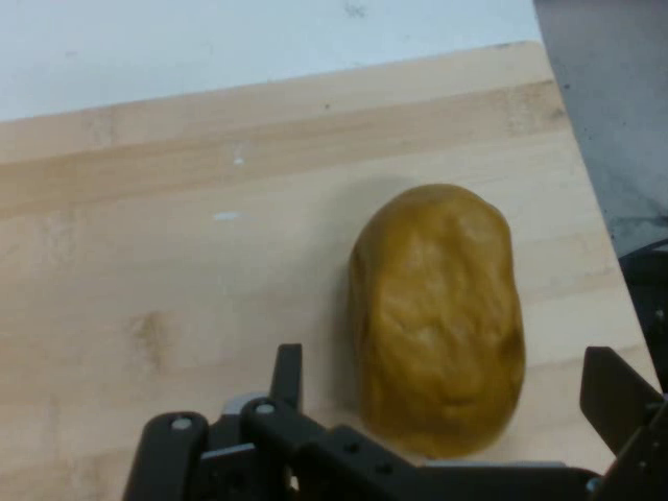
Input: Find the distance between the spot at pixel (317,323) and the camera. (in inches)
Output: 9.9in
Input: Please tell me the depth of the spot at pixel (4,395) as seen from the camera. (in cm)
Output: 23.7cm
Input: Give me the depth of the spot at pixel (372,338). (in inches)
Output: 8.2in
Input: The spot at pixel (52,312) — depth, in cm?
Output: 24.6cm
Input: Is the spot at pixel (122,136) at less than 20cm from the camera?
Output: No
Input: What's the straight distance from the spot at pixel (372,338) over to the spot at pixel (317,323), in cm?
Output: 4.7cm
